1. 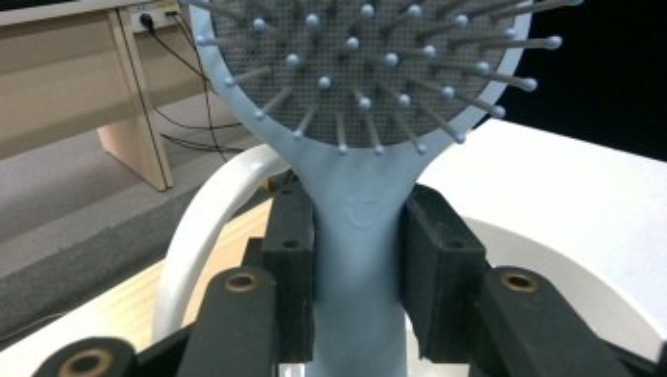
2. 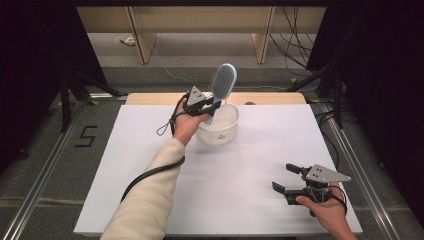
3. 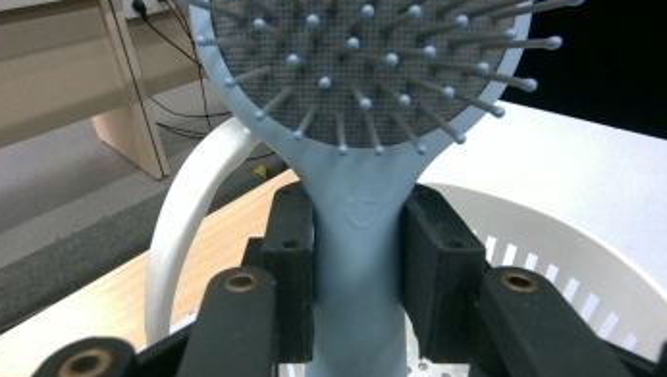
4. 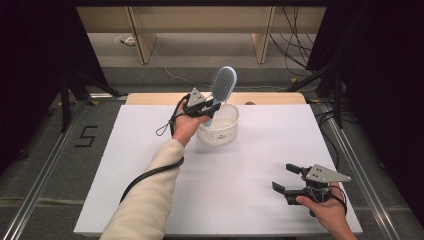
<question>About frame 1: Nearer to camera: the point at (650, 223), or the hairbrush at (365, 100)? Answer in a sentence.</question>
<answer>Of the point at (650, 223) and the hairbrush at (365, 100), the one in front from the camera's view is the hairbrush at (365, 100).</answer>
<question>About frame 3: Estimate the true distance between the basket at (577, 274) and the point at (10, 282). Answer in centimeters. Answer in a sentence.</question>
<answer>The distance from the basket at (577, 274) to the point at (10, 282) is 149.7 centimeters.</answer>
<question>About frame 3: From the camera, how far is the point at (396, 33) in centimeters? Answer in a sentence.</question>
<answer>The camera is separated from the point at (396, 33) by 8.0 centimeters.</answer>
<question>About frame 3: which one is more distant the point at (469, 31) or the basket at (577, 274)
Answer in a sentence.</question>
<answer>Of the point at (469, 31) and the basket at (577, 274), the one sitting further away is the basket at (577, 274).</answer>
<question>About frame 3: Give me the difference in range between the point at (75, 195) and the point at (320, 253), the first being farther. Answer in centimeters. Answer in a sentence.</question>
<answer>The offset in depth of the point at (75, 195) relative to the point at (320, 253) is 146.4 centimeters.</answer>
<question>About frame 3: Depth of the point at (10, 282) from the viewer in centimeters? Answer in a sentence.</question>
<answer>From where the picture was taken, the point at (10, 282) is about 119.8 centimeters away.</answer>
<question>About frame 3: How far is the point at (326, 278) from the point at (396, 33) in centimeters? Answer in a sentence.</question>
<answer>In the real scene, the point at (326, 278) and the point at (396, 33) are separated by 5.4 centimeters, point to point.</answer>
